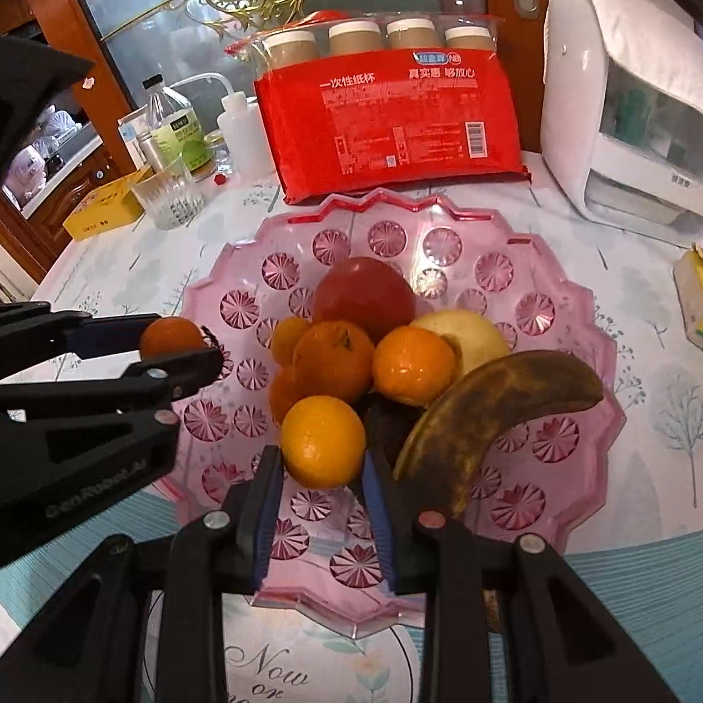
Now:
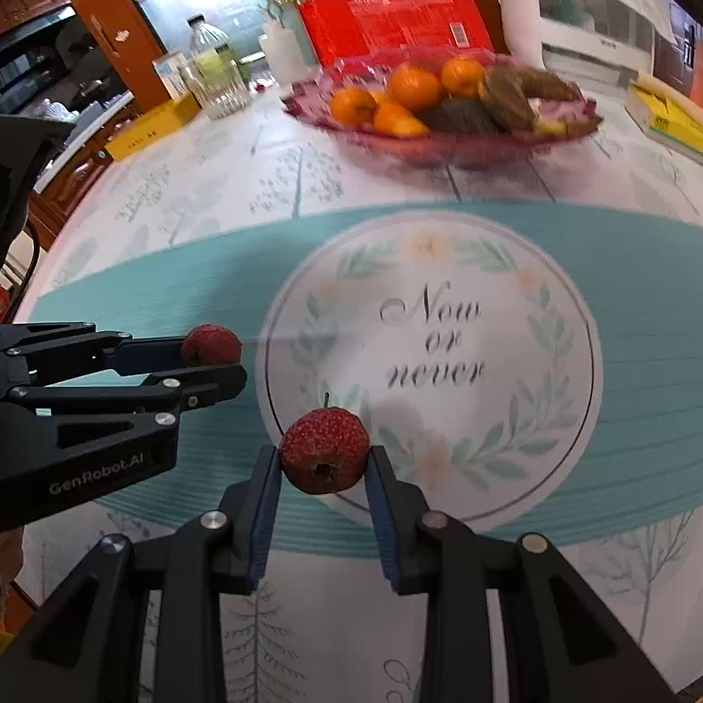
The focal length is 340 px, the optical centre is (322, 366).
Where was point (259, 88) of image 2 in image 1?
[218, 178]
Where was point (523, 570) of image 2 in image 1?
on the gripper
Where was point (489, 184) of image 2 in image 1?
hidden
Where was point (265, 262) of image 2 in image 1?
hidden
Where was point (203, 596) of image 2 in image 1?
on the gripper
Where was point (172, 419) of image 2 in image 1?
on the gripper
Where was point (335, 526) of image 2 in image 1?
out of view
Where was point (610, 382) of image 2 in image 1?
out of view
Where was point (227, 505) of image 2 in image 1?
on the gripper
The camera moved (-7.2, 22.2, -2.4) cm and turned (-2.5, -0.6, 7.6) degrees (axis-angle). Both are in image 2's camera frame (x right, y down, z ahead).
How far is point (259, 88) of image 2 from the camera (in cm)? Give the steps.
Match in image 1: (218, 178)
Lens distortion: too large to triangulate
Depth by eye ~ 44.3 cm
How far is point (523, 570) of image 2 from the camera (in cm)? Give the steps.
Match in image 1: it moves with the camera, so can't triangulate
Depth by eye ~ 5.7 cm
